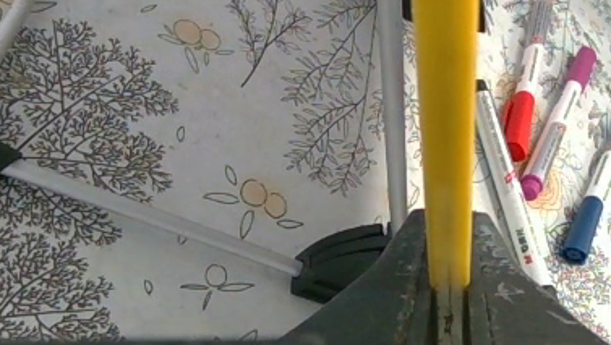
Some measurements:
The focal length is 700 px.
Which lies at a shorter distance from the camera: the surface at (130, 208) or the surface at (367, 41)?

The surface at (130, 208)

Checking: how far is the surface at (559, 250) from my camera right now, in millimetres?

297 millimeters

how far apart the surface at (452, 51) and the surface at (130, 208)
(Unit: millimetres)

156 millimeters

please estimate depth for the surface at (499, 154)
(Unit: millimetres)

295 millimeters

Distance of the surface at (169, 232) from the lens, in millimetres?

208 millimeters

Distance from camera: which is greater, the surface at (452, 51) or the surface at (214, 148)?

The surface at (214, 148)

